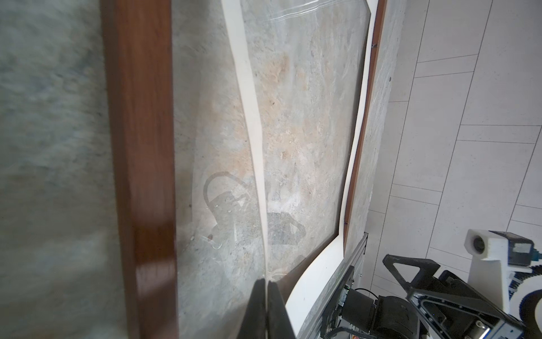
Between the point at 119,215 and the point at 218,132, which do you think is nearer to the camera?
the point at 119,215

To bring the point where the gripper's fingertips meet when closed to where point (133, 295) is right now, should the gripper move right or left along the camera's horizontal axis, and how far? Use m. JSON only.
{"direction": "left", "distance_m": 0.051}

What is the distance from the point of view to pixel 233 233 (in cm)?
12.7

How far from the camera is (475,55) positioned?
0.482 metres

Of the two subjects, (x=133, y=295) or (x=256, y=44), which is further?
(x=256, y=44)

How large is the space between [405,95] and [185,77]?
712mm

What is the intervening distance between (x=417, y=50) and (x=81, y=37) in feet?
2.524

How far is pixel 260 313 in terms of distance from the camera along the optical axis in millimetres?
70

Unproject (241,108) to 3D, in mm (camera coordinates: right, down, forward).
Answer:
(-13, -40, 113)

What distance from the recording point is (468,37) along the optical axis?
1.594 ft

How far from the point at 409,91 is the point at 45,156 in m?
0.764

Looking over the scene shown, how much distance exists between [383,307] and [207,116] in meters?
0.465

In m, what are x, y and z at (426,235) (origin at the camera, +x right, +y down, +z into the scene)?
(0.511, 0.162, 0.585)

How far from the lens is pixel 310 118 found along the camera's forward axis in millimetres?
186

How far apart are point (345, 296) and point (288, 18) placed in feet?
1.545

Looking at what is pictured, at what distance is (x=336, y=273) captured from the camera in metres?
0.379

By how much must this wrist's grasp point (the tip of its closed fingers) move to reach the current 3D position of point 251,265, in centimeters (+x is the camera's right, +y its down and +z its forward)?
(-0.8, 1.3, 5.6)

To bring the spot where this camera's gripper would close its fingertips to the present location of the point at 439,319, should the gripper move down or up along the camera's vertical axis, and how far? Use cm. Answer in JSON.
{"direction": "down", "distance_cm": 11.2}

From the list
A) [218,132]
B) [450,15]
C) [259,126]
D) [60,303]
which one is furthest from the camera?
[450,15]

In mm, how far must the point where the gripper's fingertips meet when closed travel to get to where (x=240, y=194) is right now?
54

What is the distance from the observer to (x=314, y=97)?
0.608ft

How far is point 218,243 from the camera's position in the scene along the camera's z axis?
11.8 cm

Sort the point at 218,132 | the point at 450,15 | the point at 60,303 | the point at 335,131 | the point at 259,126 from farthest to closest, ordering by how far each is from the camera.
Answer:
the point at 450,15
the point at 335,131
the point at 259,126
the point at 218,132
the point at 60,303

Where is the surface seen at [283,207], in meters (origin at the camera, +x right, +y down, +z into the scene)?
(0.020, 0.025, 0.176)

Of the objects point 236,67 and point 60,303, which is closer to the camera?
point 60,303

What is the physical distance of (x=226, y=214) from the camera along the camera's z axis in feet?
0.391

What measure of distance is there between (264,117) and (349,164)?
23.7cm
